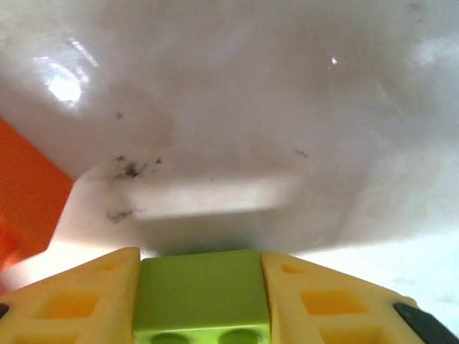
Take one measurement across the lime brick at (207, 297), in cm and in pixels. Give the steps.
Actual span ≈ 2.9 cm
Endpoints: (137, 297), (266, 297)
Span in the image = 266 - 137 = 129 px
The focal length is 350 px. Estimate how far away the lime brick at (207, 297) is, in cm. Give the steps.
Distance = focal length × actual span / span in the image = 350 × 2.9 / 129 = 7.9 cm
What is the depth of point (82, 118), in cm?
7.0
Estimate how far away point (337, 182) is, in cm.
8.0
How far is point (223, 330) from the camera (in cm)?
7.3
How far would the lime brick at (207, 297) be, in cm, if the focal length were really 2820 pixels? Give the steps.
Distance = focal length × actual span / span in the image = 2820 × 2.9 / 129 = 63.4 cm
